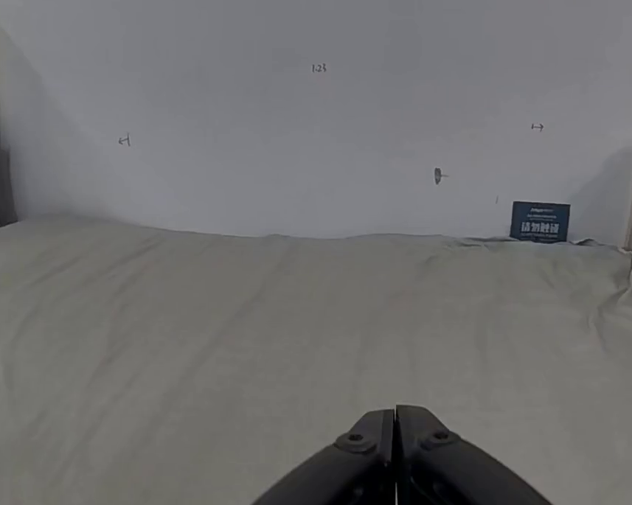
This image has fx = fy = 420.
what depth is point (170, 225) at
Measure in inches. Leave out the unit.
51.6
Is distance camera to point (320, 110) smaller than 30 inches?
No
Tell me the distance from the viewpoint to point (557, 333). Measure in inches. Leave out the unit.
23.3
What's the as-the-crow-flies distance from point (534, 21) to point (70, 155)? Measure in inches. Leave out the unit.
60.7
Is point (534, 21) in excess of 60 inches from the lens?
No
